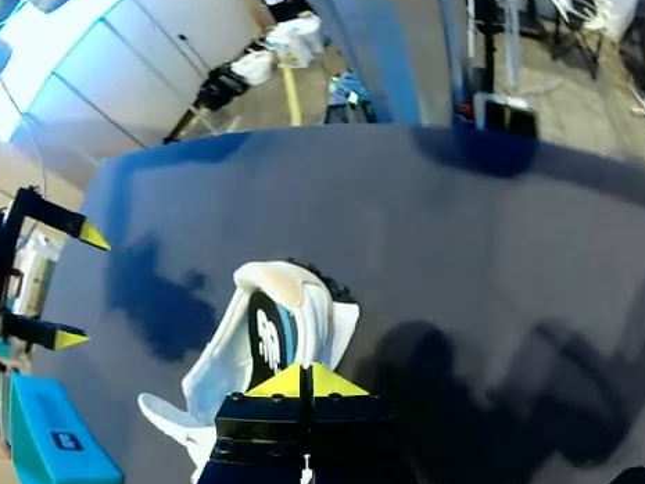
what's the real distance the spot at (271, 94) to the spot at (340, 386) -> About 2145 mm apart.
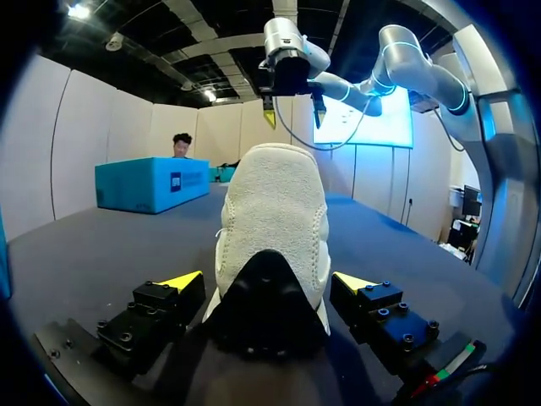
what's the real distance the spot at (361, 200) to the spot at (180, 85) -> About 5090 mm apart.
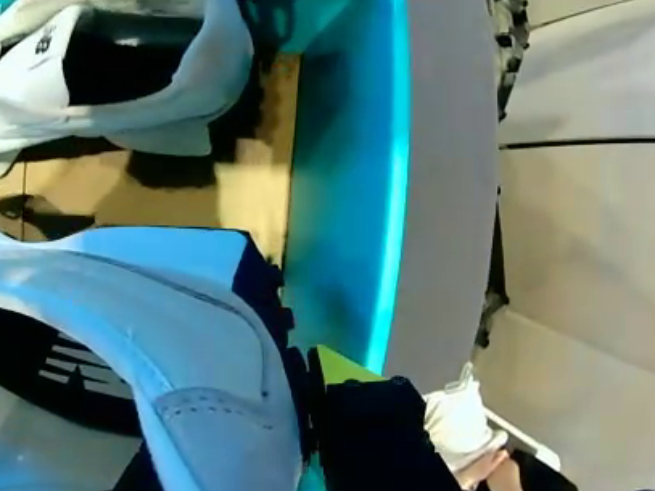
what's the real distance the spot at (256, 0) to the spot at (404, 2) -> About 94 mm apart.
